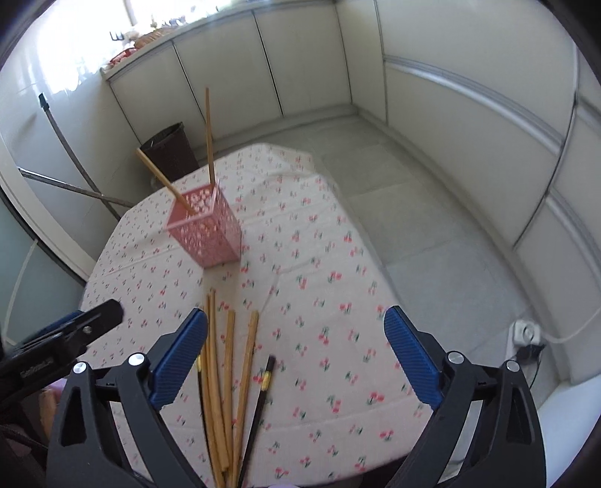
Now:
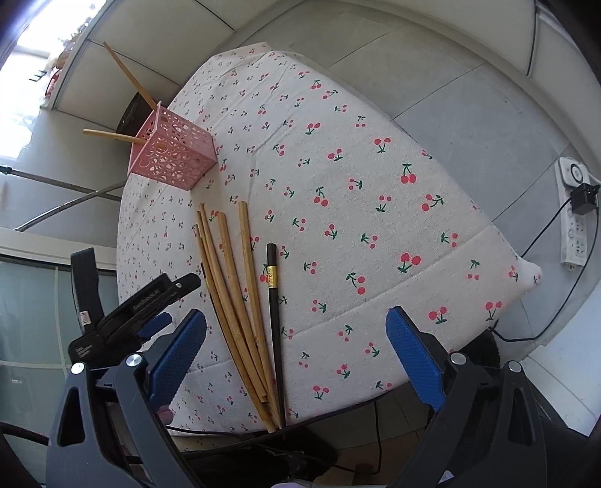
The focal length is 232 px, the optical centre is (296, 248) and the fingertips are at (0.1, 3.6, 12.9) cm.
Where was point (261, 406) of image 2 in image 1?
[221, 474]
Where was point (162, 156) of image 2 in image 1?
[200, 233]
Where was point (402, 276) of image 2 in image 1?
[368, 407]
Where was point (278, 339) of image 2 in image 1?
[256, 428]
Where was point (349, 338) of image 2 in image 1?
[317, 440]
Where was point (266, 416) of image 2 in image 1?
[222, 482]
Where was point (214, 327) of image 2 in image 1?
[190, 397]
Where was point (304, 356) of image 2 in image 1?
[275, 445]
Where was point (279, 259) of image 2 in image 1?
[275, 369]
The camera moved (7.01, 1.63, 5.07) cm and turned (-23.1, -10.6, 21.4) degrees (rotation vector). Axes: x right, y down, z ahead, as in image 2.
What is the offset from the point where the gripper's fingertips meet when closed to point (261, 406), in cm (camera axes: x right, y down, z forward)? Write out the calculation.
Match in image 1: (221, 474)
Lens distortion: too large to triangulate
Depth by eye ≈ 19.1 cm
Right of the camera ≈ -3.4 cm
Down from the camera ≈ 15.9 cm
Offset = (right, down, depth) - fingertips = (-3.4, 15.9, 19.1) - (0.1, 3.6, 12.9) = (-3.5, 12.3, 6.2) cm
Between the fingers? no
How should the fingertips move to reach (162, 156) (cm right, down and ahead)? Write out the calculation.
Match in image 1: (200, 233)
Lens distortion: too large to triangulate
Depth by eye ≈ 22.8 cm
Right of the camera ≈ -16.1 cm
Down from the camera ≈ -10.9 cm
Offset = (right, down, depth) - fingertips = (-16.1, -10.9, 22.8) - (0.1, 3.6, 12.9) = (-16.2, -14.5, 9.9) cm
Between the fingers? no
